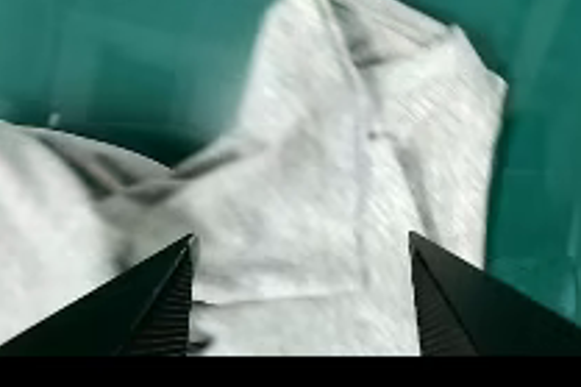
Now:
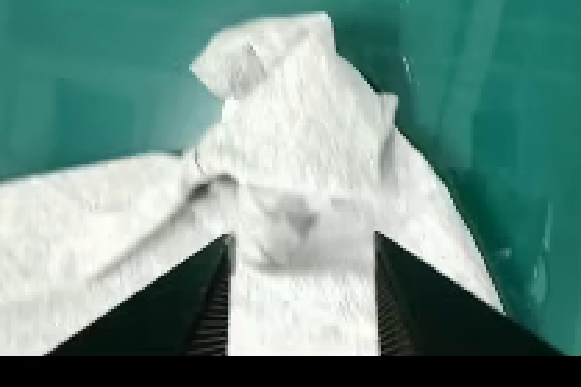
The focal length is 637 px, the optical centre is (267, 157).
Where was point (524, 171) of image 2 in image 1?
out of view
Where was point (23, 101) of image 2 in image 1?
[152, 31]
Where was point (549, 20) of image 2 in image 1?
out of view
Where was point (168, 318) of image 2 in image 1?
on the gripper
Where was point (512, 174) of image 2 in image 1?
out of view
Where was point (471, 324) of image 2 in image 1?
on the gripper
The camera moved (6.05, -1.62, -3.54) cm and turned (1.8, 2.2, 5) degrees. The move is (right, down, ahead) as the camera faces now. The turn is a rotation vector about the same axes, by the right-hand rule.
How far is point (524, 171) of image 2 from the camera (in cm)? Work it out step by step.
In image 1: out of view, so can't triangulate
Depth ≈ 28.5 cm
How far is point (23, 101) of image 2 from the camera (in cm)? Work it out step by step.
In image 1: (152, 31)
Lens distortion: small
Without the rotation = (152, 31) rotated by (-1.8, -2.2, -5) degrees = (118, 62)
Parallax in x = 118 - 23 = 95 px
Pixels from centre = 118 - 267 = -149 px
Depth = (focal length × move right - pixels from centre × move ahead) / parallax = (637 × 6.05 - (-149) × (-3.54)) / 95 = (3853.85 - 527.46) / 95 = 3326.39 / 95 = 35.0 cm
